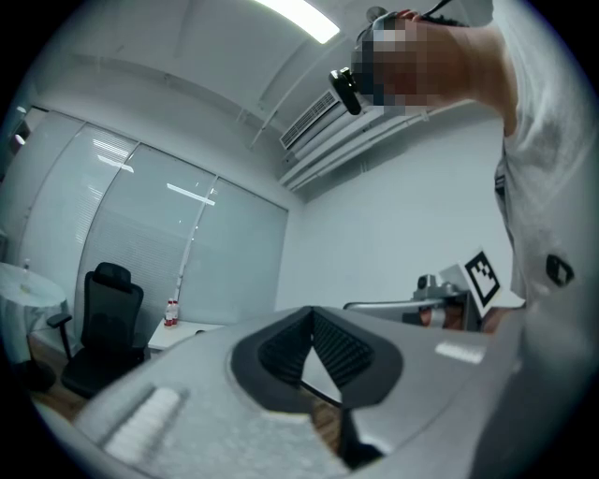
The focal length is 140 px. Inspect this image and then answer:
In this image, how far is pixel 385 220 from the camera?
1.180 metres

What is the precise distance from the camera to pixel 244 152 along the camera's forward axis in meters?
1.731

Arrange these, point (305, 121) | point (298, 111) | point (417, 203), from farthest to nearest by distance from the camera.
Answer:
point (298, 111) → point (305, 121) → point (417, 203)

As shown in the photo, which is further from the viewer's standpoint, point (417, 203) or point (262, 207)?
point (262, 207)

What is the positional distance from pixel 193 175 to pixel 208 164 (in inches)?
9.31

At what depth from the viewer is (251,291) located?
4.924 feet

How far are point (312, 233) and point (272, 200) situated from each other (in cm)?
70.9

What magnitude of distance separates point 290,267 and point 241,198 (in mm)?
1104

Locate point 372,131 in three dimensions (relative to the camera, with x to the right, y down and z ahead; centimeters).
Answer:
(70.2, -109.0, 114.0)

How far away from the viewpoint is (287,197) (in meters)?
2.101

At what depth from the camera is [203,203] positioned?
1321 millimetres

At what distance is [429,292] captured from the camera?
140mm

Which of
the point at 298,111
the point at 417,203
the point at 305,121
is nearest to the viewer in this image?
the point at 417,203

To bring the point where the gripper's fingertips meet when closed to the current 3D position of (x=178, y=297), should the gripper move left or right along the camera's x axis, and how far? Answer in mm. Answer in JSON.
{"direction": "left", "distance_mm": 1159}

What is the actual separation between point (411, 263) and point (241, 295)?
1.641 meters

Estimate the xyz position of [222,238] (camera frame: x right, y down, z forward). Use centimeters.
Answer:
(-86.8, -0.8, 140.6)

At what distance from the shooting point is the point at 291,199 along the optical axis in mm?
2145

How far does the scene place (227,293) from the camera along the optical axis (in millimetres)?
1329

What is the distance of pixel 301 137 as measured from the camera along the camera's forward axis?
57.23 inches

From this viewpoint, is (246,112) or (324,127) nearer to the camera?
(324,127)

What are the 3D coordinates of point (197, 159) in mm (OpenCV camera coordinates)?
(-1231, -929, 1293)

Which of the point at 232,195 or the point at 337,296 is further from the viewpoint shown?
the point at 232,195

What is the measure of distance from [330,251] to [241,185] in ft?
4.447

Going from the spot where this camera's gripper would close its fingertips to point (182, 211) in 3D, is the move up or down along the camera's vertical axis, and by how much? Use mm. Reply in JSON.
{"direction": "up", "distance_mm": 327}

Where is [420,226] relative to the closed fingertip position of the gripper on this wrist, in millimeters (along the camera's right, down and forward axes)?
(926, -149, 816)

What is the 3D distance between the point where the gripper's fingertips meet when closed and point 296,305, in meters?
1.711

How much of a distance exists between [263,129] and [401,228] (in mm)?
1891
